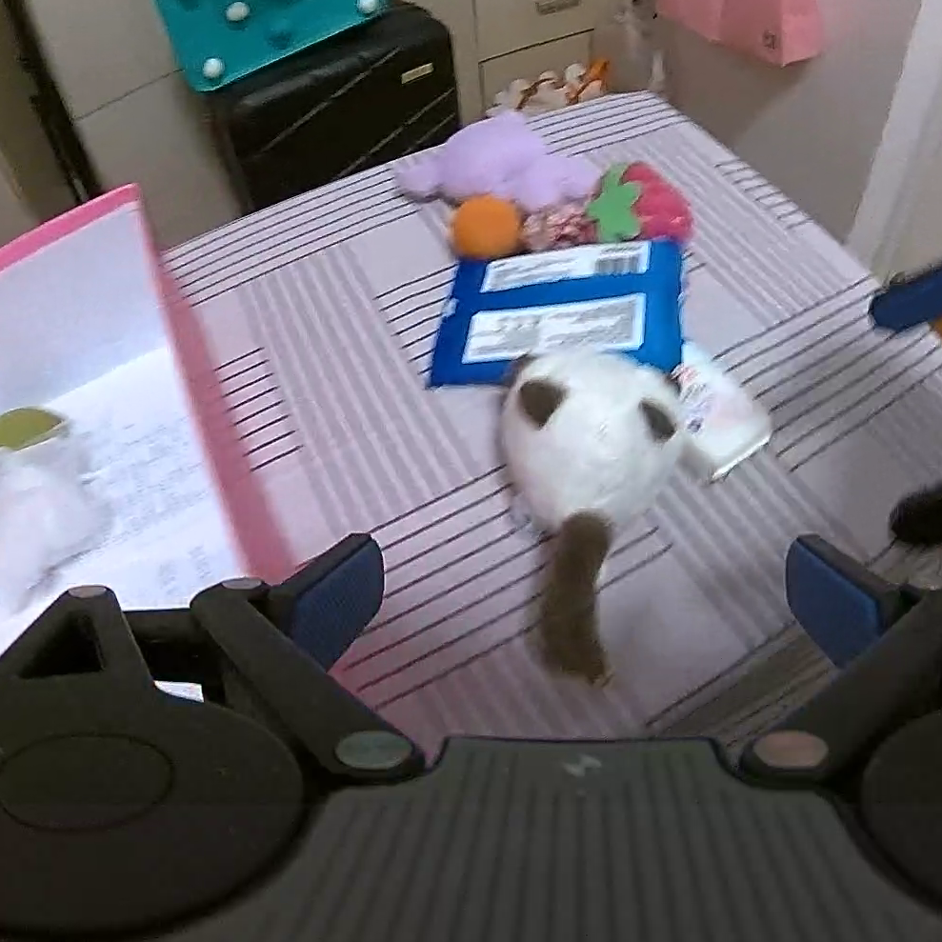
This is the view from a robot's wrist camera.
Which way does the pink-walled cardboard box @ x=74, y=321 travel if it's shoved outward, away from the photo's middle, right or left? left
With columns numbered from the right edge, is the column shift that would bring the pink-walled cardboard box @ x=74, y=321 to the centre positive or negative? negative
